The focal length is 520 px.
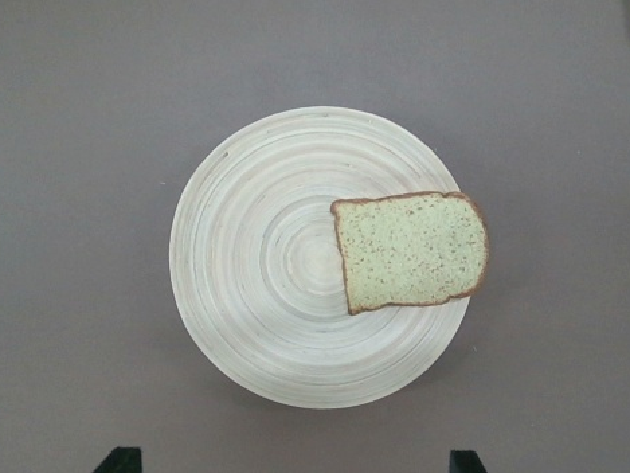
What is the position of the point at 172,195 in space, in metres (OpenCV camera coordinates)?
(-0.147, -0.042, 0.548)

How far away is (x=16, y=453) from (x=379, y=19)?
60.5 centimetres

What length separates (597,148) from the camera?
0.525 m

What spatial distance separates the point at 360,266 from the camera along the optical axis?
517 mm

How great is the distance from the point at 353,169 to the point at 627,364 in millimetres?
363

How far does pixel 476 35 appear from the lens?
0.523 metres

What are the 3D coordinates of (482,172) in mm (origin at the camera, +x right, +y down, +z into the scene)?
(173, -65, 535)

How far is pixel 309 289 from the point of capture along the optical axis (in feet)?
1.784

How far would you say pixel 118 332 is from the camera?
559 millimetres

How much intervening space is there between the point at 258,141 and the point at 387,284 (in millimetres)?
187

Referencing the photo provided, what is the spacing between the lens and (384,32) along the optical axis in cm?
52.6

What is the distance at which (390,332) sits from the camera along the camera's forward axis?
53.1 cm

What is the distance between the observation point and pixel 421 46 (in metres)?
0.526

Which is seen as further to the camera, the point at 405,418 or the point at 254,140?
the point at 405,418

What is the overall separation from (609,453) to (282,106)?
1.694ft

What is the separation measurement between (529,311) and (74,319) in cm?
48.6

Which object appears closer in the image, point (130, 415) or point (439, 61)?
point (439, 61)

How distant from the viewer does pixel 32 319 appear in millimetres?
559

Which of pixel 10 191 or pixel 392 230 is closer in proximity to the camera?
pixel 392 230

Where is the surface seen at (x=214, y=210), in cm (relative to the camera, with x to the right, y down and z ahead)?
(-9.9, -2.5, 52.1)

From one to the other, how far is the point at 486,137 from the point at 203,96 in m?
0.291
